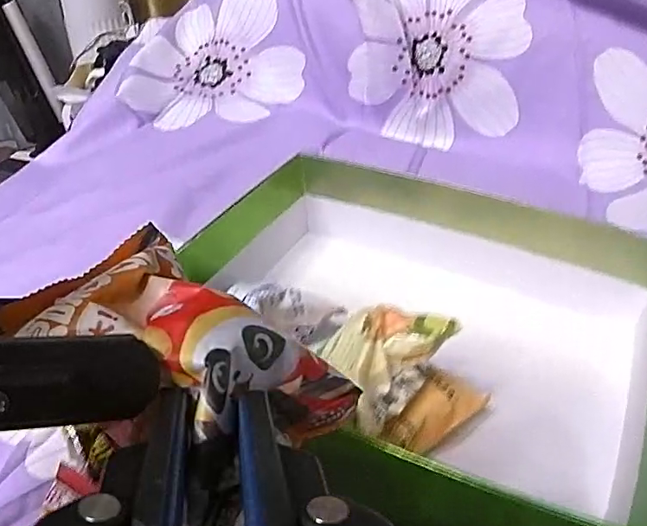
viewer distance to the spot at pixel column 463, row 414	25 centimeters.
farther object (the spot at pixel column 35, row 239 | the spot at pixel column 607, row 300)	The spot at pixel column 35, row 239.
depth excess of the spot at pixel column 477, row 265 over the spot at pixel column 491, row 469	11 centimeters.
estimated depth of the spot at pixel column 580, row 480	24 centimeters.
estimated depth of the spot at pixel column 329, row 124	59 centimeters.
